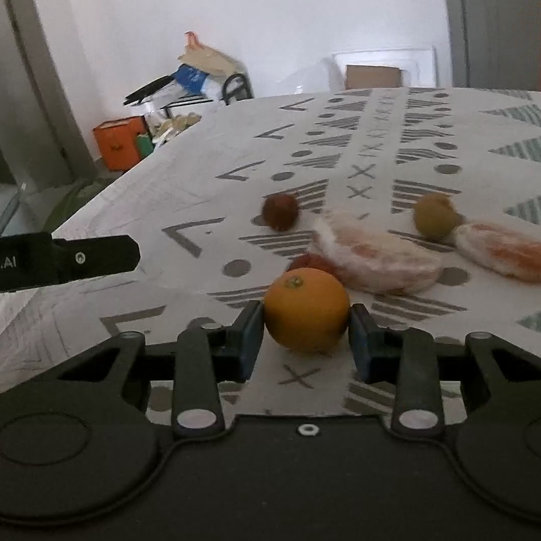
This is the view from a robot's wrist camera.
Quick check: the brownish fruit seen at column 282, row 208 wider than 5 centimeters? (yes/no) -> No.
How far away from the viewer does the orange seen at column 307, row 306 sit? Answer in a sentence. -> It's roughly 12.3 centimeters from the lens.
